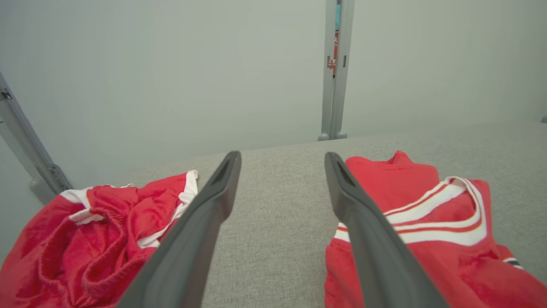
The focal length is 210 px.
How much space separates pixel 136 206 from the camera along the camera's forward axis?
0.866 ft

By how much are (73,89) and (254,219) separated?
2.328ft

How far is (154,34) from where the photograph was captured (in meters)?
0.553

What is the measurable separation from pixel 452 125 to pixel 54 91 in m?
1.375

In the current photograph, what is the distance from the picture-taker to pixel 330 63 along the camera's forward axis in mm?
641

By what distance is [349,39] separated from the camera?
614 mm

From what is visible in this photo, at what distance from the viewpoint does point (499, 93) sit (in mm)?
753

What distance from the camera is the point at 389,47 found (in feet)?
2.080

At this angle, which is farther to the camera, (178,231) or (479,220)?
(479,220)

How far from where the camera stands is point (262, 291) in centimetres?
18.9

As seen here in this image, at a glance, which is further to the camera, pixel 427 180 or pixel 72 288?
pixel 427 180

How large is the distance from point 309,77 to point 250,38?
0.210 metres

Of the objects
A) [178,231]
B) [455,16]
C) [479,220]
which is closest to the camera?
[178,231]

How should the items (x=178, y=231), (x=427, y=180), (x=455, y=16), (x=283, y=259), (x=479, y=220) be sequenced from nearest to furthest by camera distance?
(x=178, y=231) < (x=479, y=220) < (x=283, y=259) < (x=427, y=180) < (x=455, y=16)

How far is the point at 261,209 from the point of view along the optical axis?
27.2cm

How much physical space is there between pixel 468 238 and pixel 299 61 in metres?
0.589

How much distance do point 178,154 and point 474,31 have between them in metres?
1.062

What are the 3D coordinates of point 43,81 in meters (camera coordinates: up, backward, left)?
(0.196, -0.570, 0.671)

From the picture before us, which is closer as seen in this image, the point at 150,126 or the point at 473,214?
the point at 473,214

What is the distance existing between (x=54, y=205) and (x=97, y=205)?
60mm

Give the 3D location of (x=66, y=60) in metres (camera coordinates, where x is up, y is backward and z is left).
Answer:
(0.247, -0.554, 0.581)

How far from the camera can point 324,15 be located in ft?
1.890

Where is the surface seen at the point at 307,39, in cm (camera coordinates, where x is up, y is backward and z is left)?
(31.5, -60.1, -9.8)
